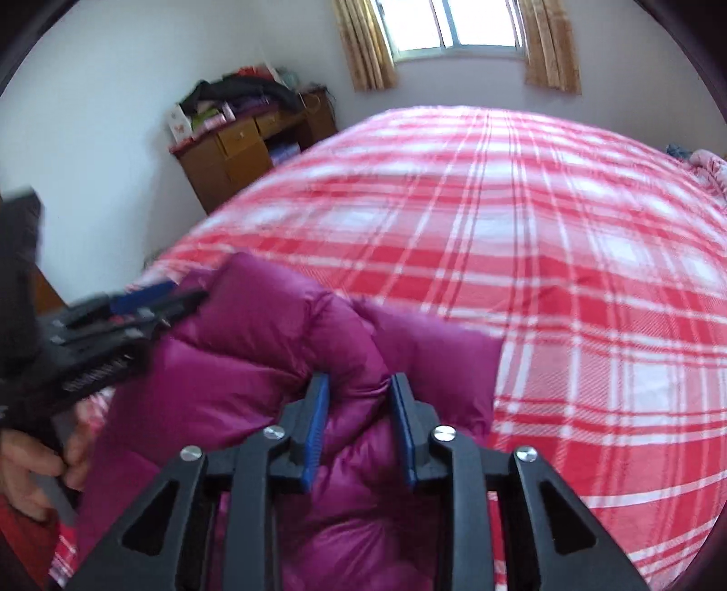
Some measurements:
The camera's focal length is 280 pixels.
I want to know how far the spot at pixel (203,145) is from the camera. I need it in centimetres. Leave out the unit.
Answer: 125.0
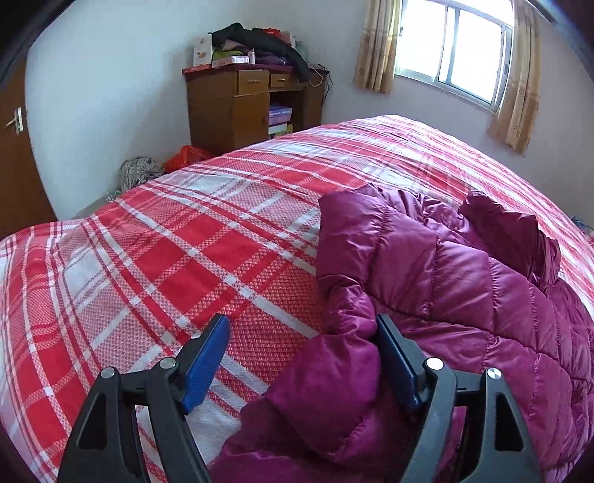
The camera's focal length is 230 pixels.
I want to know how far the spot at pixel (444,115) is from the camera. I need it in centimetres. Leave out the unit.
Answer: 133.2
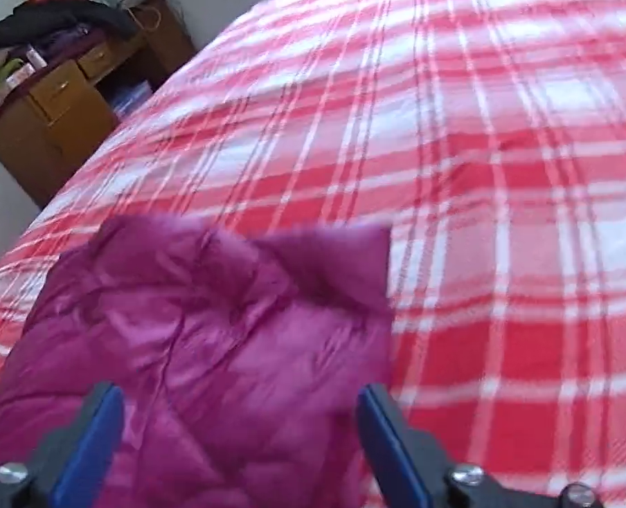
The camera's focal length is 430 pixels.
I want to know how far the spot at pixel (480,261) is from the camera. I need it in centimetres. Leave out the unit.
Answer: 21.6
